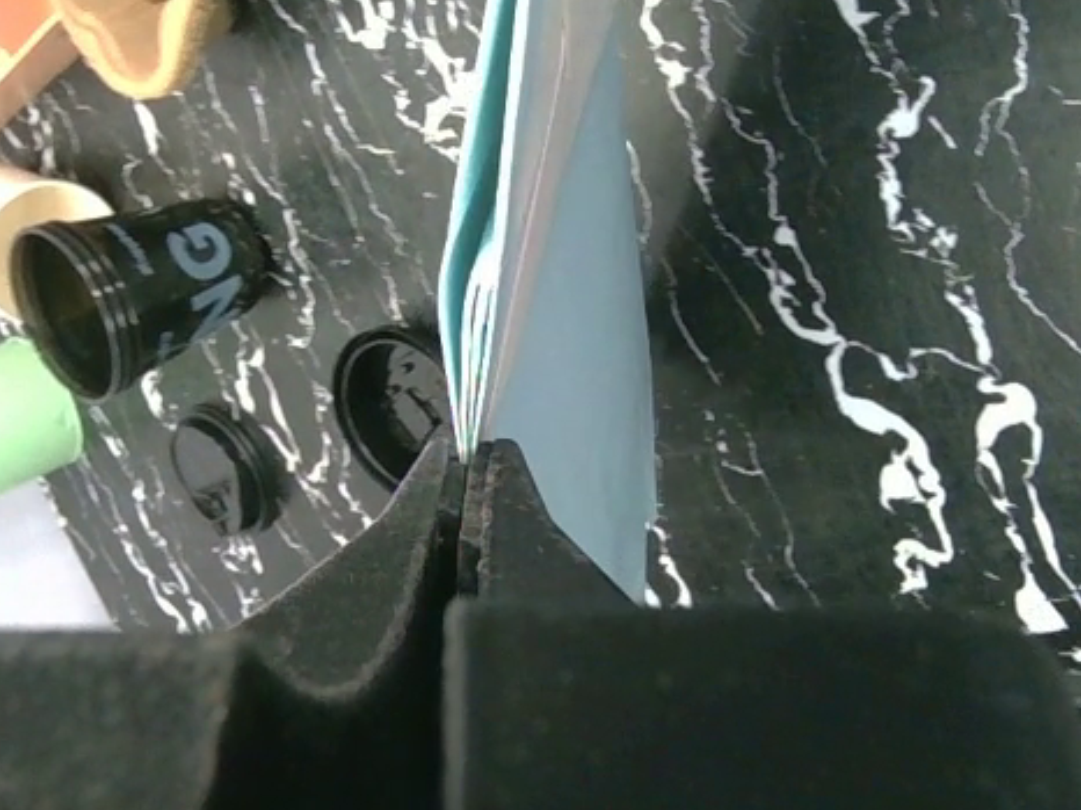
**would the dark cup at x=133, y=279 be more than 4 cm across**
yes

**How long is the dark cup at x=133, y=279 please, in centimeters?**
Around 12.6 cm, longest side.

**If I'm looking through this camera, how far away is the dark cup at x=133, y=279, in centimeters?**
45.8 cm from the camera.

